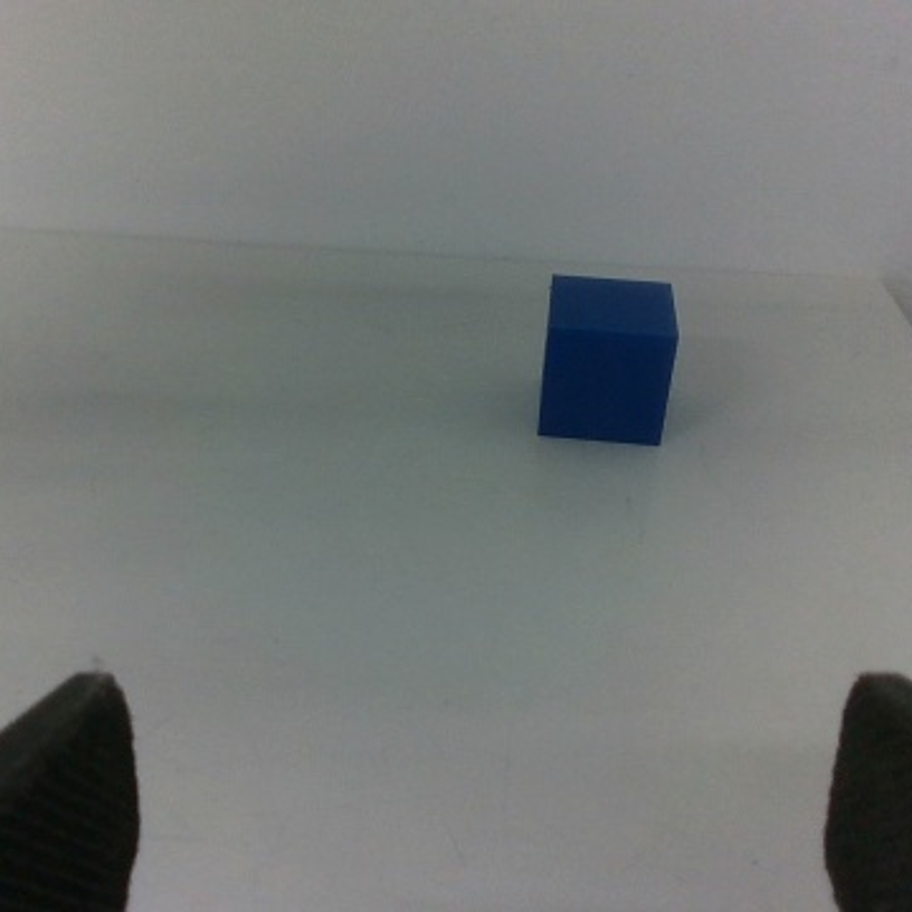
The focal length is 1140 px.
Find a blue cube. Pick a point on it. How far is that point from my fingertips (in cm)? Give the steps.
Where the fingertips would meet: pixel (487, 759), depth ≈ 11.9 cm
Blue cube: pixel (611, 317), depth ≈ 44.9 cm
Forward = object depth - fingertip depth = 44.9 - 11.9 = 33.0 cm
Right of the fingertips ≈ 6.7 cm
Down from the fingertips ≈ -8.5 cm
Total distance = sqrt(forward^2 + right^2 + down^2) = sqrt(33.0^2 + 6.7^2 + (-8.5)^2) = 34.7 cm
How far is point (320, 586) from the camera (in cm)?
39.4
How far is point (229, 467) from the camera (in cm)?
45.4
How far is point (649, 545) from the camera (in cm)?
42.0
